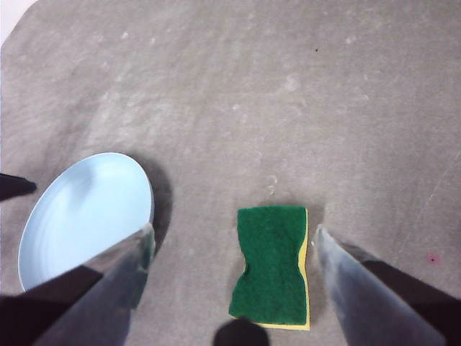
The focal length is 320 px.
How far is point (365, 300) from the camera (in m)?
0.096
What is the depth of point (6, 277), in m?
0.448
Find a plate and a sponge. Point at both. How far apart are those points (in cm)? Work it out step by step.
Plate: at (87, 217), depth ≈ 43.1 cm
Sponge: at (273, 264), depth ≈ 28.2 cm
Gap across the image ≈ 23.0 cm
Depth gap = 43.1 - 28.2 = 14.9 cm
Total distance = √(gap across the image² + depth gap²) = √(23.0² + 14.9²) = 27.4 cm
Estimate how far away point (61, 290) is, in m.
0.081
